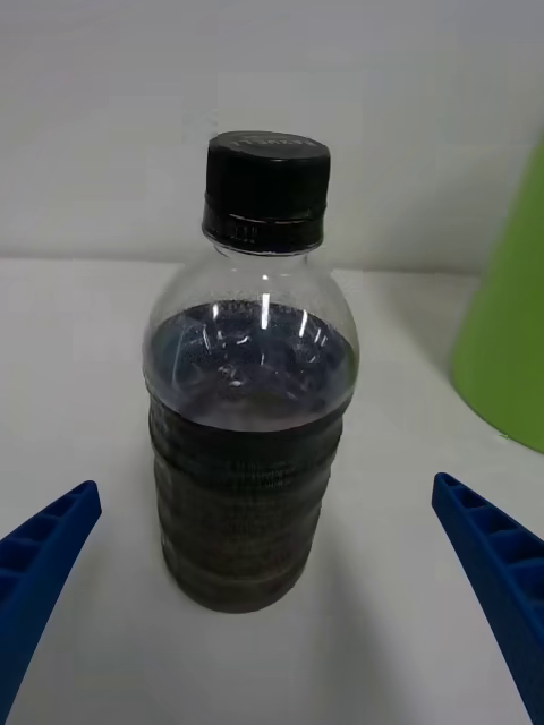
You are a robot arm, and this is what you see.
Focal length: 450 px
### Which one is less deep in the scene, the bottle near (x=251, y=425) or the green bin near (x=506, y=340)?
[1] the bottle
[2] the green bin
1

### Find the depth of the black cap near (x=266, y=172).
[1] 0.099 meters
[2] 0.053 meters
1

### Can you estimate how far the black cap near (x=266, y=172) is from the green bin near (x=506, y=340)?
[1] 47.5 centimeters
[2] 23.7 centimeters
2

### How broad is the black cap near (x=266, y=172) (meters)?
0.030 meters

